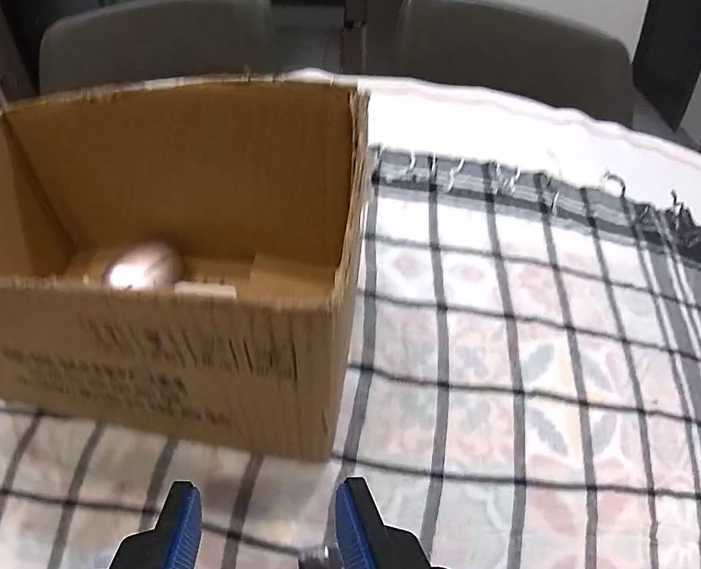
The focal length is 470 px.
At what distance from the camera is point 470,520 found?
23.4cm

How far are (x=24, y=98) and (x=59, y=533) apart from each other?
6.021ft

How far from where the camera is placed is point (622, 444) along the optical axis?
0.268 metres

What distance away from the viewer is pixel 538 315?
0.332 meters

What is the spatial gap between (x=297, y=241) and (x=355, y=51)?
149.7 cm

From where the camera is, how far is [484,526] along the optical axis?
0.760 ft

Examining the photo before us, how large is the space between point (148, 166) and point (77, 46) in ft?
1.568

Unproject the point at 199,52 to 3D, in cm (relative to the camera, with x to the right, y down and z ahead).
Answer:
(-18.6, -32.7, 56.7)

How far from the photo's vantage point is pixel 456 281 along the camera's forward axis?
1.137ft

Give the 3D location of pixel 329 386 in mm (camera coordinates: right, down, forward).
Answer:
(-8, 38, 172)

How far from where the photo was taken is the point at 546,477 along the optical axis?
0.252m

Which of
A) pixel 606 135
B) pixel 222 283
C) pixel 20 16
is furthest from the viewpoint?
pixel 20 16

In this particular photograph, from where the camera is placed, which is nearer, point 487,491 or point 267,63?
point 487,491

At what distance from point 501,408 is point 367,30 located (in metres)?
1.544

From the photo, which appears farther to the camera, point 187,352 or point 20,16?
point 20,16

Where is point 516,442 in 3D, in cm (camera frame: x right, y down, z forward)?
(10.5, 9.1, 26.6)

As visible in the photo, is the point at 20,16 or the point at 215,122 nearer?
the point at 215,122

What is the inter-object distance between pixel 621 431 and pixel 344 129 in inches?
10.20

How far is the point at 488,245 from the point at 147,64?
1.699 feet

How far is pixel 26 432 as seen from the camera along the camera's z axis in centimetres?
24.4

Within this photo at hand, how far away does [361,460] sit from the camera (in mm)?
253

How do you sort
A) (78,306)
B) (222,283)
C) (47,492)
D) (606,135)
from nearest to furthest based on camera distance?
(78,306) → (47,492) → (222,283) → (606,135)

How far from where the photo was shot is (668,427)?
0.278m
